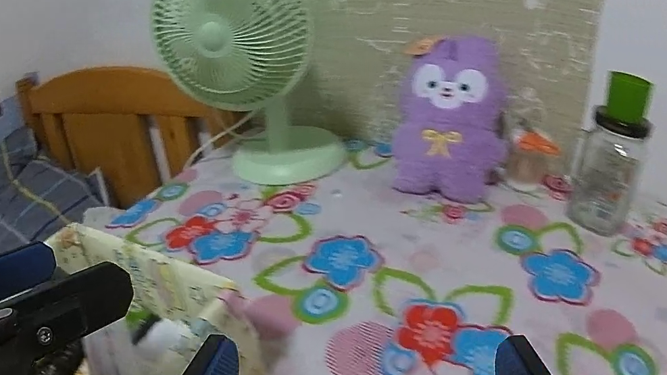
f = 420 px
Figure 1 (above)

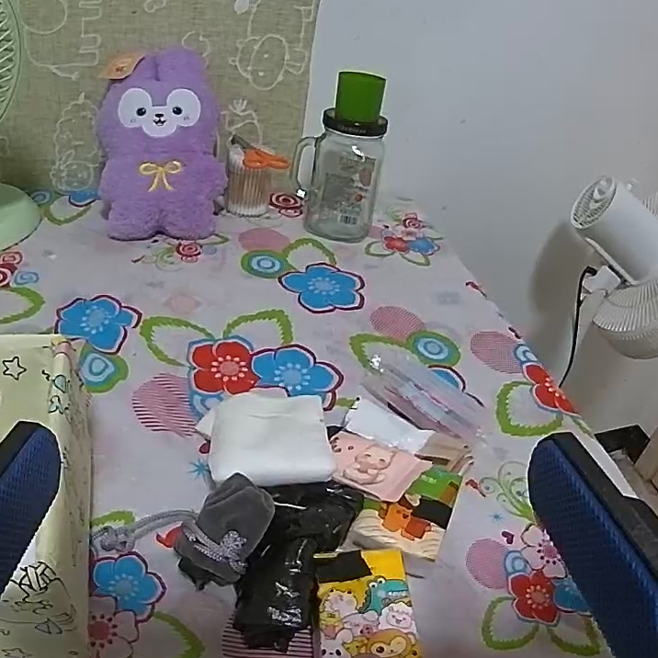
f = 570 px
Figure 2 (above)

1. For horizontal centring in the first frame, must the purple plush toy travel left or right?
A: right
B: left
B
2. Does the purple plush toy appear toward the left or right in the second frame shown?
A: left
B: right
A
